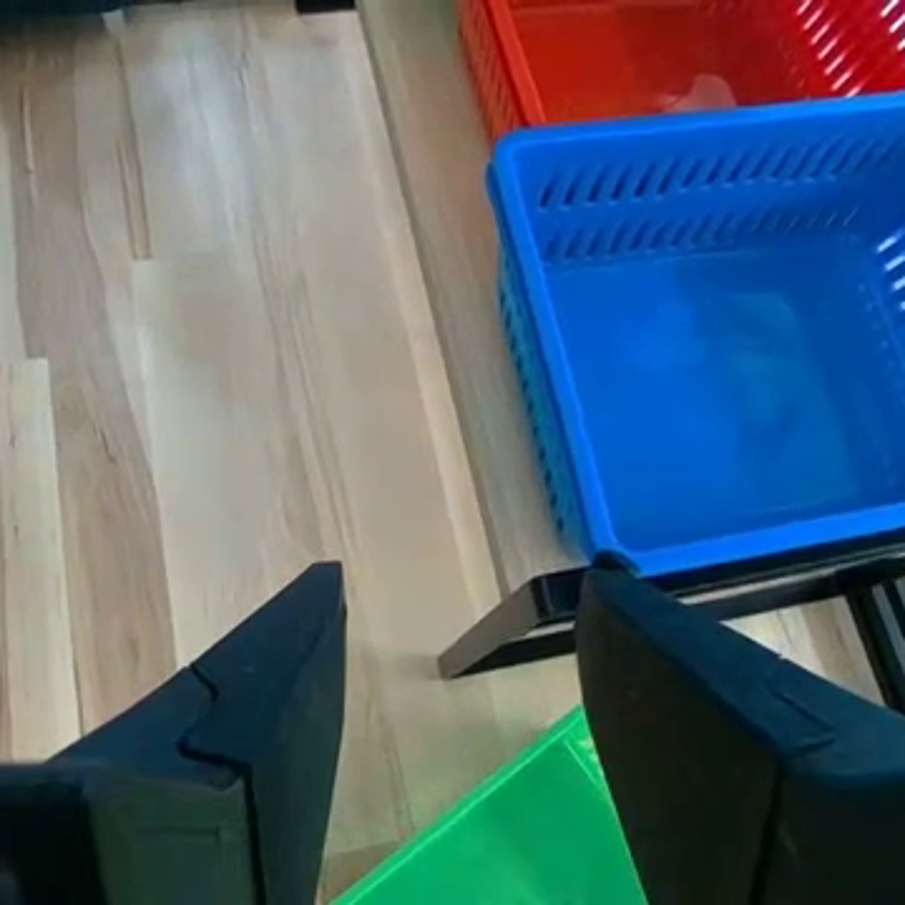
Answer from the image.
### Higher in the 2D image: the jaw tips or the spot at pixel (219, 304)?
In the 2D image, the spot at pixel (219, 304) appears higher than the jaw tips.

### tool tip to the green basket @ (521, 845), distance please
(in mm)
That's about 287 mm.

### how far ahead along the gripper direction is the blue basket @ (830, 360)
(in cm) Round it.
29 cm ahead.

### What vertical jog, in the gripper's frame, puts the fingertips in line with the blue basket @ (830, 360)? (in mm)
For the arm to point straight at the blue basket @ (830, 360), its up/down shift in the end effector's frame is 40 mm down.

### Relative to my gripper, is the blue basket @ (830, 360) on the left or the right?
Right, I think.

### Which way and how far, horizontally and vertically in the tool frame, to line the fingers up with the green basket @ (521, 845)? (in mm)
Shift 43 mm to the right and 225 mm down.

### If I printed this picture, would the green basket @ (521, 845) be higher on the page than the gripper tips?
No.

